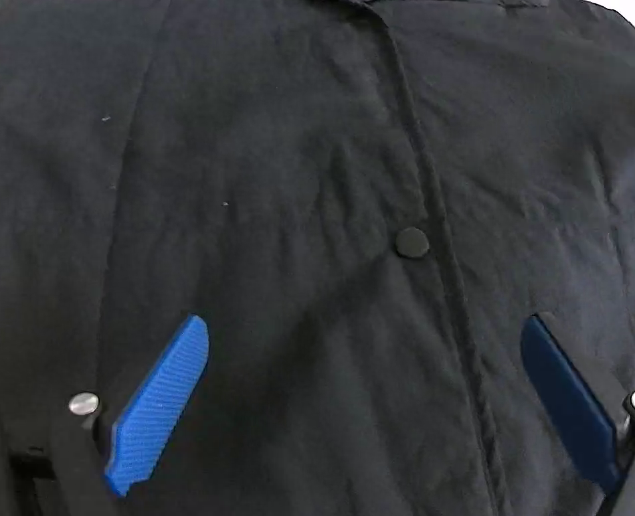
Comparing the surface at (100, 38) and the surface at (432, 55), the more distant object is the surface at (432, 55).
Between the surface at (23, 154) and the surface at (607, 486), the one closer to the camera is the surface at (607, 486).
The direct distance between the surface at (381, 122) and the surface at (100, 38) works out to 18.1 cm.
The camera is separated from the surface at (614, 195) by 22.1 cm.
